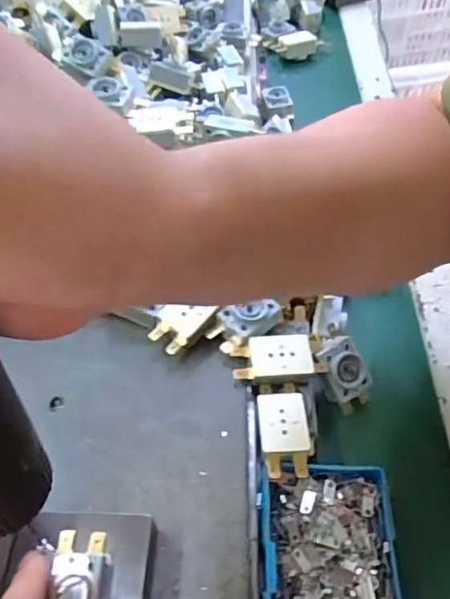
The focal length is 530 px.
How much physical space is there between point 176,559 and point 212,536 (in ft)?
0.072

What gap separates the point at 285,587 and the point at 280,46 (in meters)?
0.562

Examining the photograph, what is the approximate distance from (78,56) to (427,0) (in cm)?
98.4

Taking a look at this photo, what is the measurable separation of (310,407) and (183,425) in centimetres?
8.3

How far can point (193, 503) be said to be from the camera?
28.7 cm

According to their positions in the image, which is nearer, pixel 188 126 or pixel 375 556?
pixel 375 556

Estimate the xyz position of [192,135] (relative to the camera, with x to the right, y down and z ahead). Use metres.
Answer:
(-0.025, -0.125, 0.408)

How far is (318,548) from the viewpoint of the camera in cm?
29.2

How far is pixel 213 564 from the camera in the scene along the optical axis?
0.878ft

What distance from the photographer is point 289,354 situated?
334 mm

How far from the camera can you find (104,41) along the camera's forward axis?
0.515 meters

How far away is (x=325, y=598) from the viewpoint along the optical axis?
27.6 centimetres

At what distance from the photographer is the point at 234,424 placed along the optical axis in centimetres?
31.8

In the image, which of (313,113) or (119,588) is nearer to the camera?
(119,588)

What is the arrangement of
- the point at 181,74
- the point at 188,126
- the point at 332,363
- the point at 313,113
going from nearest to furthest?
the point at 332,363
the point at 188,126
the point at 181,74
the point at 313,113

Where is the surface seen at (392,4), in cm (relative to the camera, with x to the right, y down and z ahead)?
(34.5, -60.8, 113.0)

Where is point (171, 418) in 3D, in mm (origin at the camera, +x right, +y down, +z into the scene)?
(-33, 72, 319)

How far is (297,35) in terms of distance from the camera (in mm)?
621

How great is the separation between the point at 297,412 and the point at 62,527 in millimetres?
143

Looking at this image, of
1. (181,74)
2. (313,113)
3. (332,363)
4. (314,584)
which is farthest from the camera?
(313,113)

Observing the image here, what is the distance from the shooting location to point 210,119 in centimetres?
41.4
